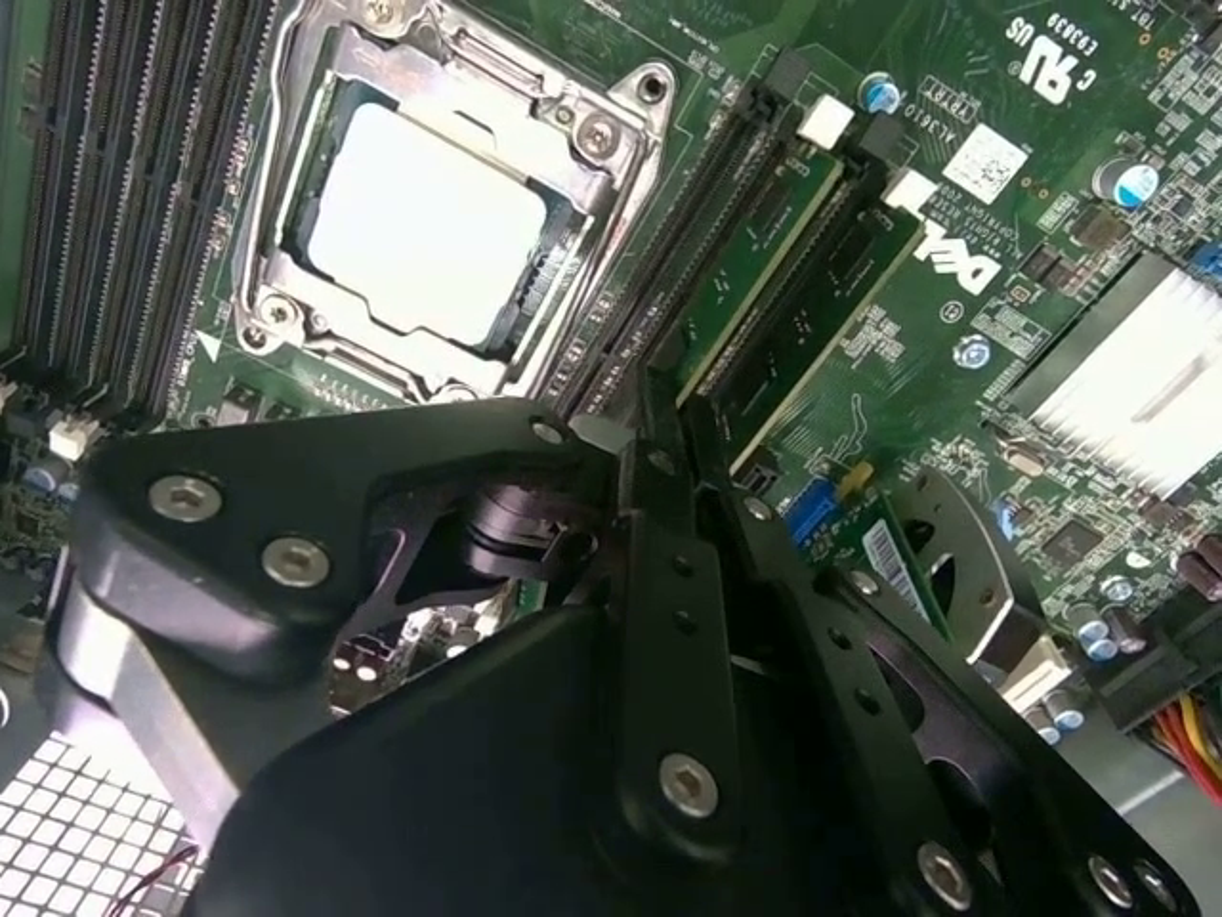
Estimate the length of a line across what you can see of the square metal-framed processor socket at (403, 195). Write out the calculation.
Physical size: about 7.7 cm
Endpoints: (258, 155), (615, 254)
Size in the image = sqrt((615 - 258)^2 + (254 - 155)^2) = 370 px
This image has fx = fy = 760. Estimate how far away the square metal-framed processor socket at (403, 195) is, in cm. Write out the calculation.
Distance = focal length * physical size / size in the image = 760 * 7.7 / 370 = 15.8 cm
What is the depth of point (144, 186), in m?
0.163
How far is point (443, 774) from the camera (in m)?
0.064
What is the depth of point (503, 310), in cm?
17.0
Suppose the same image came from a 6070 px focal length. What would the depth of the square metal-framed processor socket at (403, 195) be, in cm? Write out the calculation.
Distance = focal length * physical size / size in the image = 6070 * 7.7 / 370 = 126.3 cm
